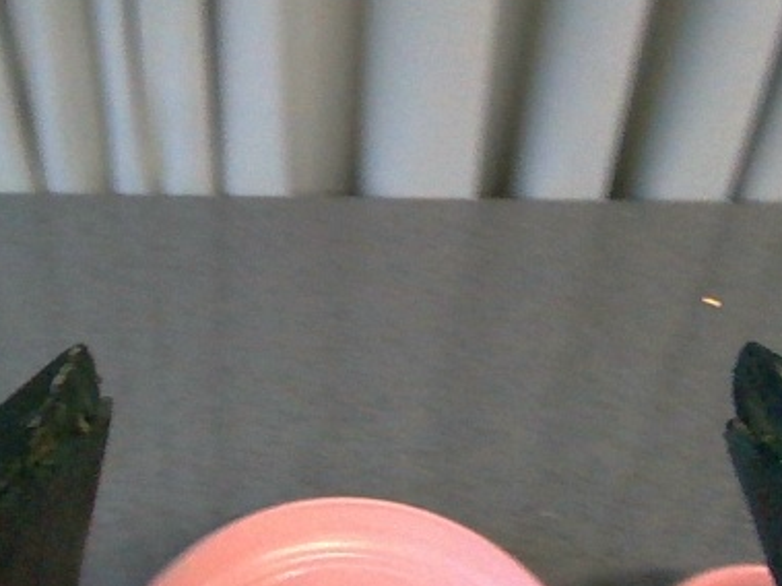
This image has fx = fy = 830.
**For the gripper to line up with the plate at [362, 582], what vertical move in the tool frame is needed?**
26.9 cm down

